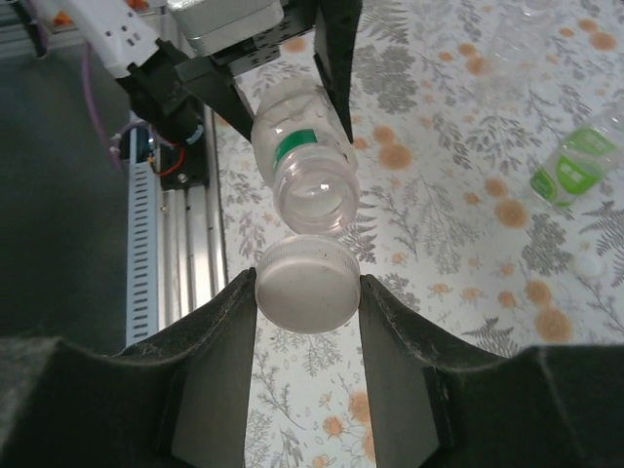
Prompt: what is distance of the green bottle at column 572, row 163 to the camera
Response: 41.8 cm from the camera.

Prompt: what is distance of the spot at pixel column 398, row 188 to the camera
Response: 52.9 cm from the camera.

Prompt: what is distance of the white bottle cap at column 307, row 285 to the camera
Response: 13.8 cm from the camera.

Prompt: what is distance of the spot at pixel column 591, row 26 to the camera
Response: 62.5 cm from the camera.

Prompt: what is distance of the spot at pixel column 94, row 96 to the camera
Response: 64.8 cm from the camera.

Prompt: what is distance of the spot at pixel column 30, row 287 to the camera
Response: 51.3 cm from the camera.

